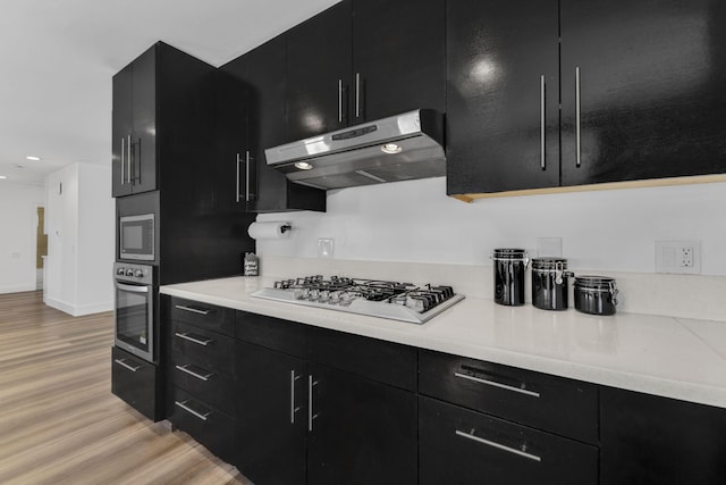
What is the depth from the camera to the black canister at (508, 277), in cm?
131.1
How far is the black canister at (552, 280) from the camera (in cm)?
123.1
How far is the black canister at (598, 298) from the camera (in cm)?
113.8
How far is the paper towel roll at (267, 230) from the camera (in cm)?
213.7
